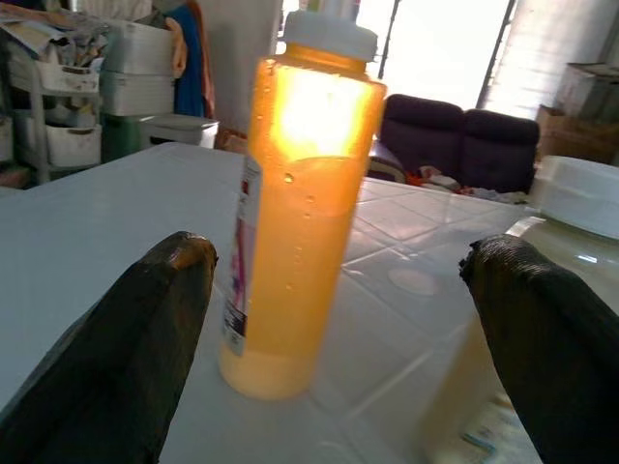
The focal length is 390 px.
What is the distance between the camera and pixel (1, 239)? (in mm) -> 278 millimetres
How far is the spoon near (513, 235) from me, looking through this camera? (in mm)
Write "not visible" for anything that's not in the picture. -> not visible
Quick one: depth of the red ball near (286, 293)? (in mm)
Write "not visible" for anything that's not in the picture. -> not visible
What distance is the bottle near (299, 212) from the camera at? (in mm)
Write "not visible" for anything that's not in the picture. -> 162 millimetres
